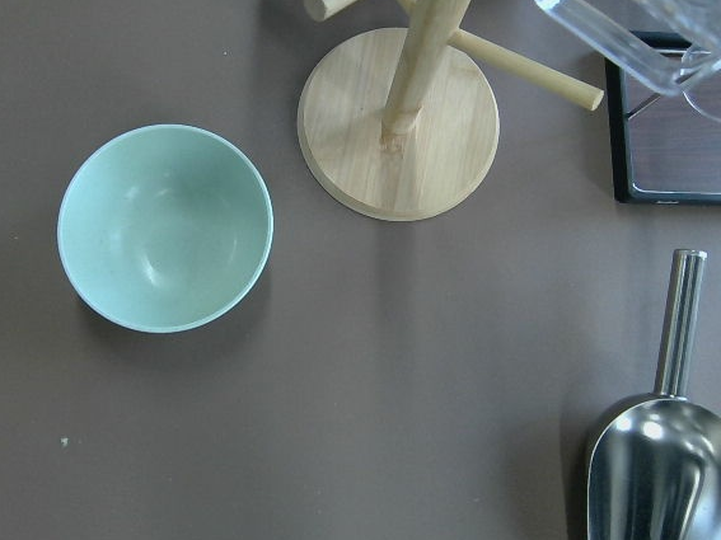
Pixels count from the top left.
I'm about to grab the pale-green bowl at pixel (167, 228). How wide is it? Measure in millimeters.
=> 134
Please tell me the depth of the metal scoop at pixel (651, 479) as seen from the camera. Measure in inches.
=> 14.9
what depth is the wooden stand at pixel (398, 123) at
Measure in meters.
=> 0.410
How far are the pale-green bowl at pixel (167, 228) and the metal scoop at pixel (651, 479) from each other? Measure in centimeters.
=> 36.3
